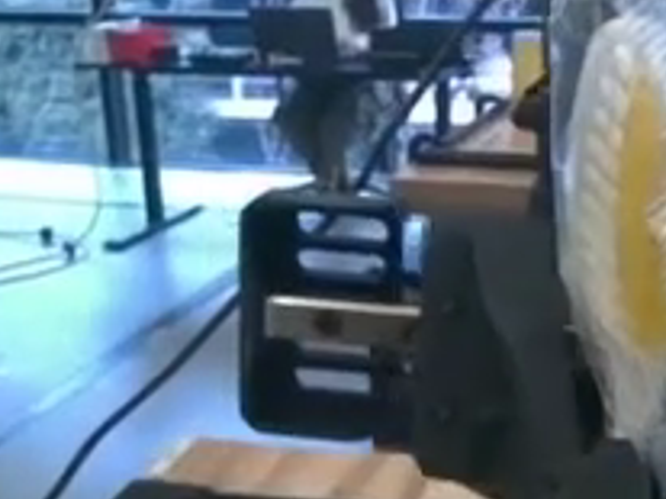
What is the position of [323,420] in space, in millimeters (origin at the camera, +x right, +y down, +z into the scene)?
(-1, 40, 249)

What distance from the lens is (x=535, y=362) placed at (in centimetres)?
18.6

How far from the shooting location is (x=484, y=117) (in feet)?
7.70

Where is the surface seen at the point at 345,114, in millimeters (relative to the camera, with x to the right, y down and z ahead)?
(63, -481, 3839)

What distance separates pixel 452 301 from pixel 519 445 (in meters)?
0.04

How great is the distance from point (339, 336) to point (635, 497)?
160 mm

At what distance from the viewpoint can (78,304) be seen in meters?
3.96

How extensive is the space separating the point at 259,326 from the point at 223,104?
179.42 inches

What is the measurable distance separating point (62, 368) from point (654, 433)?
11.236ft

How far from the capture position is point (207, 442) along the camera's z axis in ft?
2.92

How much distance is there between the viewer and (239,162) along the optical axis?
4.78 meters

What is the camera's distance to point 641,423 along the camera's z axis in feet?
0.33

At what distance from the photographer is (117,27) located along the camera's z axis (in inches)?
172.30

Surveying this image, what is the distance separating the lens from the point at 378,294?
245mm

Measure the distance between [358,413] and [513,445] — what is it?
5.8 centimetres

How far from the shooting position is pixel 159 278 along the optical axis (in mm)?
4194

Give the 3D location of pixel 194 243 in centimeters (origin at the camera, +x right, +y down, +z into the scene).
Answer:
(-55.3, -2.1, 461.7)
